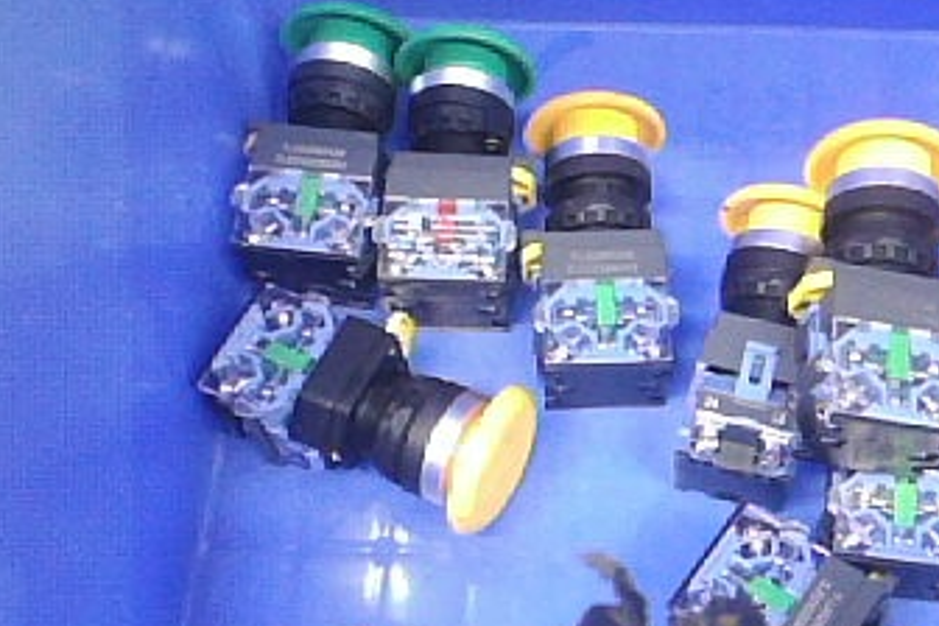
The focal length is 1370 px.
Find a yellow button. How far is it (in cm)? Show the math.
Position in the image: (496, 445)
Edge pixels: (455, 530), (525, 390)
Size in pixels = √((525 - 455)² + (530 - 390)²) = 157 px
Real size ≈ 3.8 cm
Depth = focal length · real size / size in pixels = 1370 · 3.8 / 157 = 33.2 cm
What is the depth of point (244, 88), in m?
0.37
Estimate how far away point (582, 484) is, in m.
0.35
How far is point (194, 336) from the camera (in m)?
0.34
